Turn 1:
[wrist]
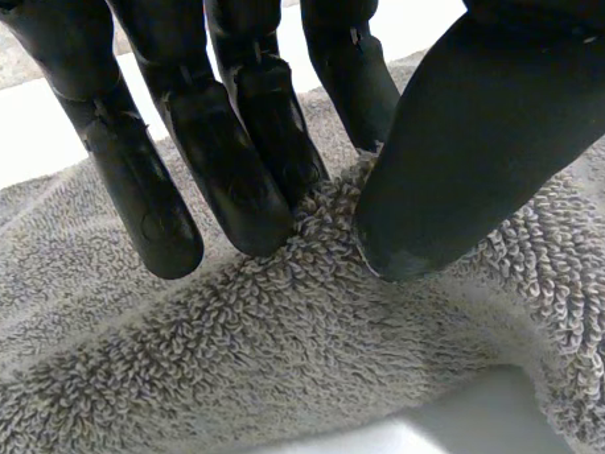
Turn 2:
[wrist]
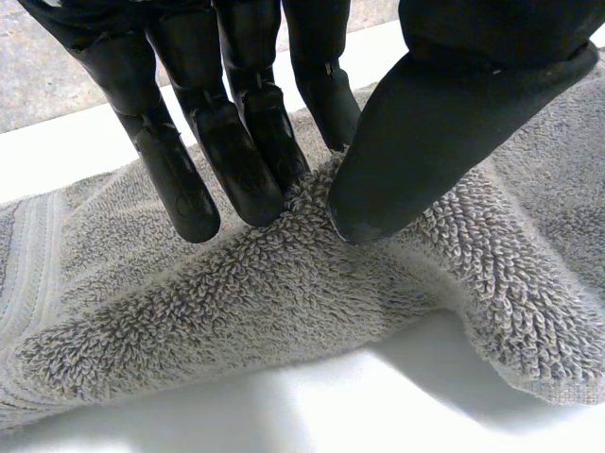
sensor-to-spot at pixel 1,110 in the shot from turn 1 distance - 55.7 centimetres
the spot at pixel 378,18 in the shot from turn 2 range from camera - 85.5 centimetres
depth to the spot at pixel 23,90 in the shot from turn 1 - 60.7 centimetres
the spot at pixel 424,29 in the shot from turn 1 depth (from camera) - 58.6 centimetres
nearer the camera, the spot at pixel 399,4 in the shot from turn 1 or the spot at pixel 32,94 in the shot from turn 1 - the spot at pixel 32,94 in the shot from turn 1
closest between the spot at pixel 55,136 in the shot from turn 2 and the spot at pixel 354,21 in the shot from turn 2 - the spot at pixel 55,136 in the shot from turn 2
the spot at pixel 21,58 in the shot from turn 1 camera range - 62.6 centimetres
